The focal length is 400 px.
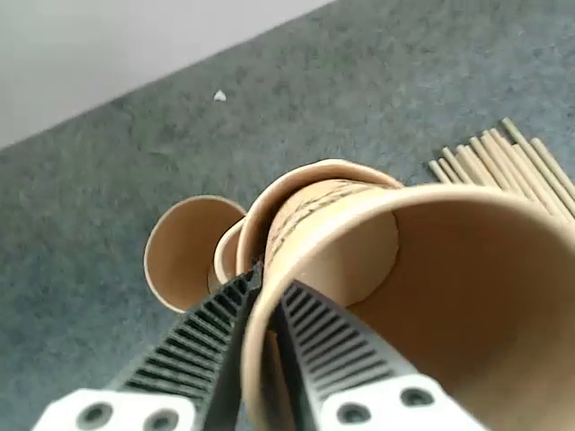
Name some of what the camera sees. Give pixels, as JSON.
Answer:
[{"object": "tan paper cup", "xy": [431, 296]}]

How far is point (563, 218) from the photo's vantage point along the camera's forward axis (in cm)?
29.3

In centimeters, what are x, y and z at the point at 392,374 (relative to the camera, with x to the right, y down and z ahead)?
(2.2, 3.3, 8.4)

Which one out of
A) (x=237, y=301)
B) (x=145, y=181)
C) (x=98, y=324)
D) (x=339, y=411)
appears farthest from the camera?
(x=145, y=181)

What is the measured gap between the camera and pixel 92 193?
14.24 inches

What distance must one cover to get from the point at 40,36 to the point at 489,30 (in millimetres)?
368

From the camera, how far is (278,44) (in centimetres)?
38.1

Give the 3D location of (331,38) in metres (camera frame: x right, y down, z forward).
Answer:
(0.041, -0.164, 0.376)

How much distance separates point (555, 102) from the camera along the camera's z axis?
0.329m

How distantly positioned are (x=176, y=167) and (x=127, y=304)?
0.122 m

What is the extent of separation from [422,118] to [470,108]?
3.9 cm

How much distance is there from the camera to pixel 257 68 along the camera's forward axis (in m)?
0.377

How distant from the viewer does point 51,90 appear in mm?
356

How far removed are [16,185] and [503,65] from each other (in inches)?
17.50

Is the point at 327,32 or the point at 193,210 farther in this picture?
the point at 327,32

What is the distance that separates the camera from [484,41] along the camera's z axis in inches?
13.94

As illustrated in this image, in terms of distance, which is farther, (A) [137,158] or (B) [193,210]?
(A) [137,158]

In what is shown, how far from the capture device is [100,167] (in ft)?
1.209
